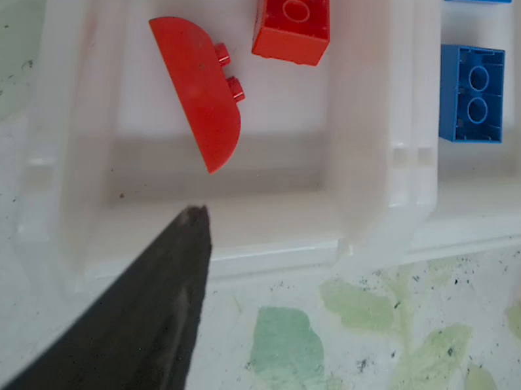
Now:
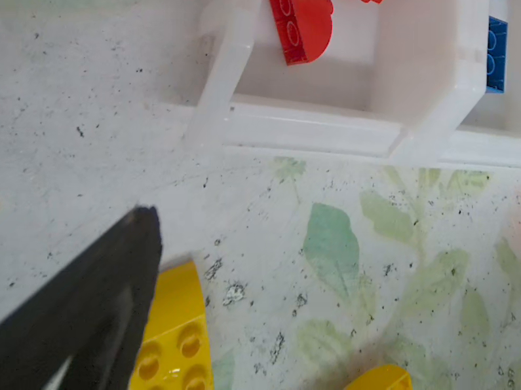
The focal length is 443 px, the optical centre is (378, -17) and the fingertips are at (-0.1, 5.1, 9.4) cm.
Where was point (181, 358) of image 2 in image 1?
out of view
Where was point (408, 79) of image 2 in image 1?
[352, 168]
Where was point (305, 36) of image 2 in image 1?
[202, 142]
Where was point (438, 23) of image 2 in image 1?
[372, 108]
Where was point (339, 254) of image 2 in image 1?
[298, 359]
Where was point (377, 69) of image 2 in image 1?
[329, 136]
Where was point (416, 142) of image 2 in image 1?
[360, 255]
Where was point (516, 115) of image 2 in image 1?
out of view
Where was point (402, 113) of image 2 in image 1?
[348, 210]
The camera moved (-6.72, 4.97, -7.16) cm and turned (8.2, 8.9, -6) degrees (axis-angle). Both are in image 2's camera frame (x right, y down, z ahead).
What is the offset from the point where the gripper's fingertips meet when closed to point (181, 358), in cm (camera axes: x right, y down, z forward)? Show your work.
In image 1: out of view, so can't triangulate
Depth ≈ 18.7 cm
Right of the camera ≈ -8.3 cm
Down from the camera ≈ 14.9 cm
From the fingertips = (right, down, depth) - fingertips = (-8.3, 14.9, 18.7) - (-0.1, 5.1, 9.4) = (-8.2, 9.8, 9.3) cm
Between the fingers? no
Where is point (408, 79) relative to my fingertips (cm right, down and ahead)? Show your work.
In image 1: (352, 168)
Lens distortion: small
Corrected for the turn = (352, 168) rotated by (-8.2, -8.9, 6) degrees = (252, 246)
Parallax in y = 246 - 79 = 167 px
Pixels from centre = 246 - (-17) = 263 px
Depth = (focal length × move down - pixels from centre × move ahead) / parallax = (443 × 4.97 - 263 × (-7.16)) / 167 = (2201.71 - (-1883.08)) / 167 = 4084.79 / 167 = 24.5 cm
Right of the camera ≈ 1.7 cm
Down from the camera ≈ 5.0 cm
From the fingertips = (right, down, depth) - fingertips = (1.7, 5.0, 24.5) - (-0.1, 5.1, 9.4) = (1.8, -0.1, 15.1) cm
Between the fingers? no
